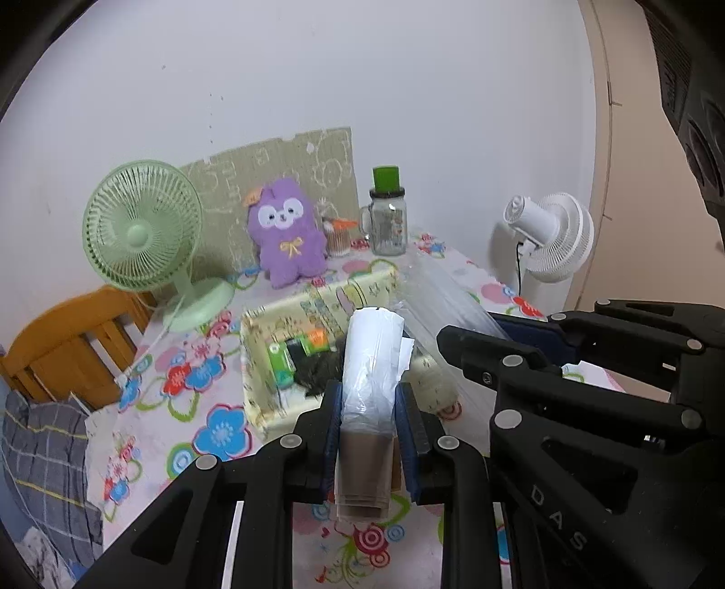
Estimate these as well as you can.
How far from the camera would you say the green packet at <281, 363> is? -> 11.9 inches
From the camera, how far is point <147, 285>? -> 14.0 inches
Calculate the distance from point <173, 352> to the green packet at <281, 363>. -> 10.2 inches
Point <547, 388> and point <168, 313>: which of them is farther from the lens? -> Point <168, 313>
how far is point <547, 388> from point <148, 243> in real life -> 18.1 inches
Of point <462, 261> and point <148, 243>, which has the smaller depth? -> Point <148, 243>
